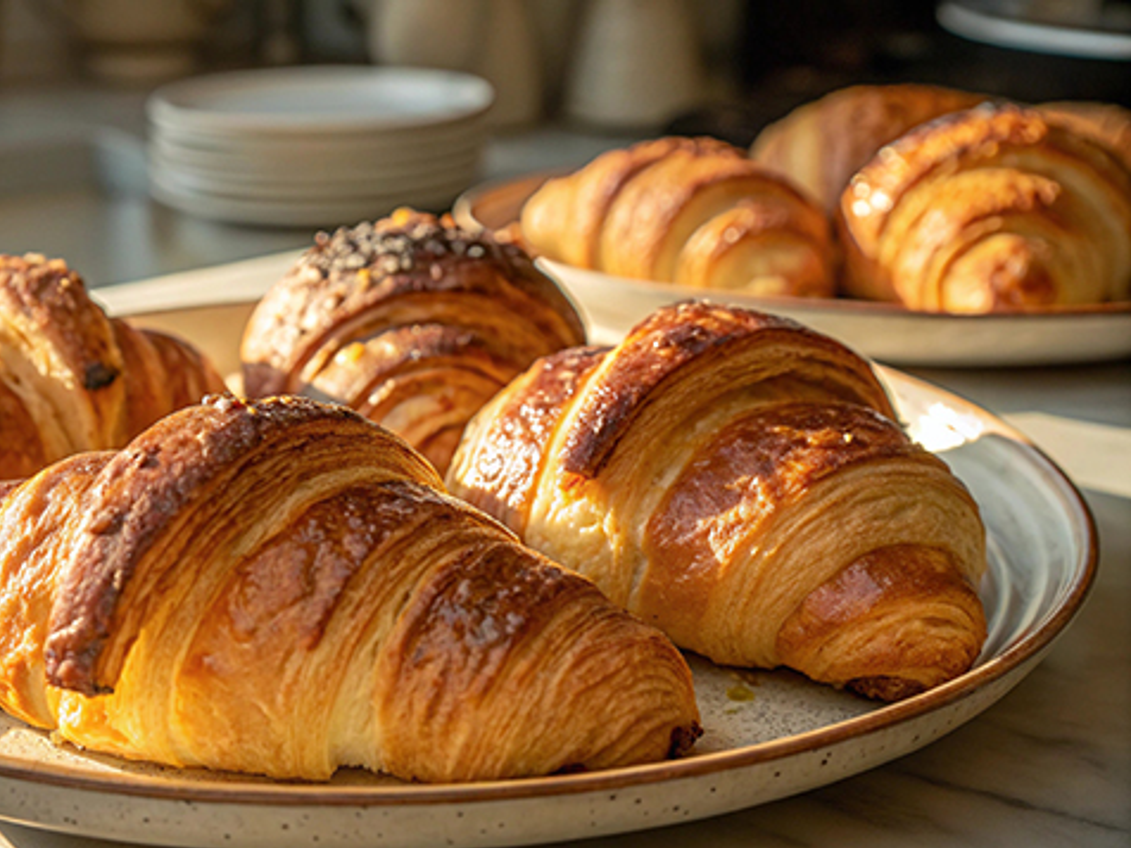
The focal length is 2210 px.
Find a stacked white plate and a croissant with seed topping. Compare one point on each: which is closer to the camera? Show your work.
Stacked white plate: at (317, 143), depth ≈ 94.4 cm
Croissant with seed topping: at (407, 326), depth ≈ 60.0 cm
Compare the depths: 60.0 < 94.4
Closer: croissant with seed topping
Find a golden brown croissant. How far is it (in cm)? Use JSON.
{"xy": [274, 611], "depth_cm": 43.5}
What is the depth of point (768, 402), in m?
0.50
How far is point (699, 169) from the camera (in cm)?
78.8
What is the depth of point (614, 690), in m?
0.43
